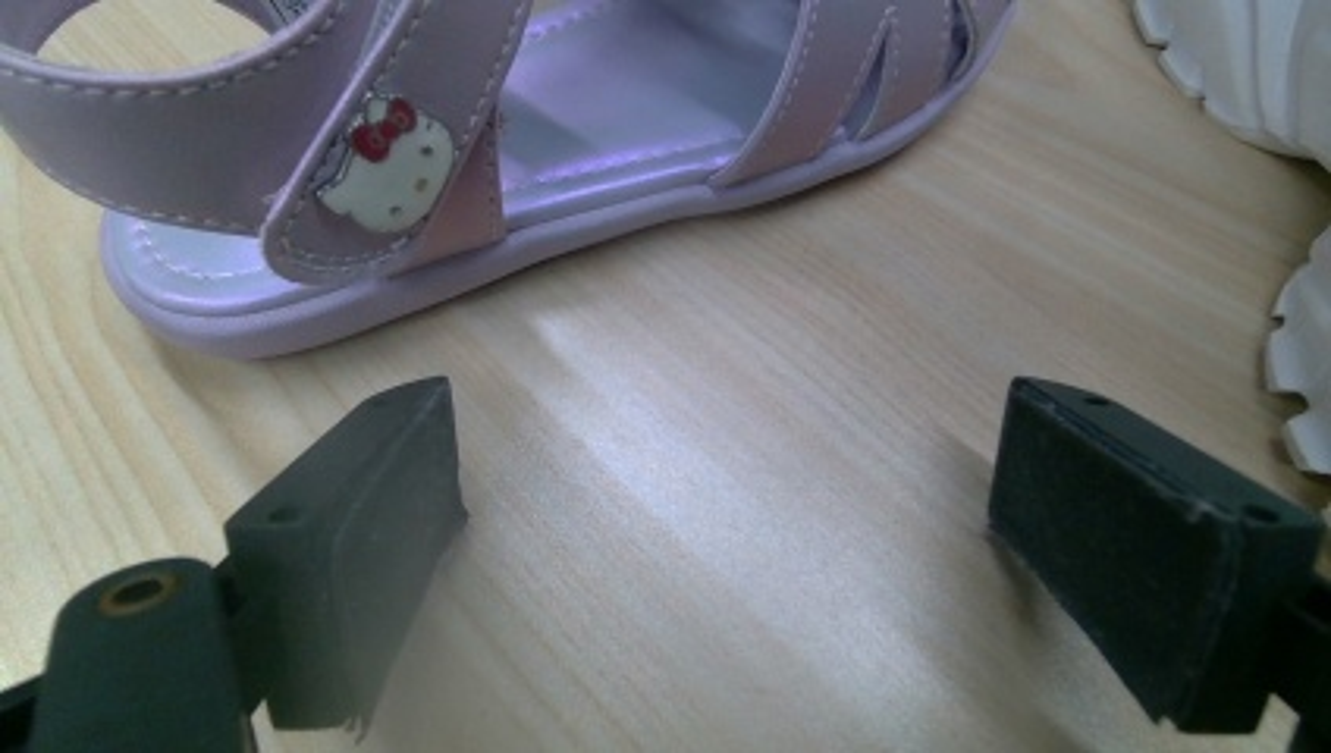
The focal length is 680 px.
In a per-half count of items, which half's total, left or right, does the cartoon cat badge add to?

Left

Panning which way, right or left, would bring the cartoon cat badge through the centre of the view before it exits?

Left

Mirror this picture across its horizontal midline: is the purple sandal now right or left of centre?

Left

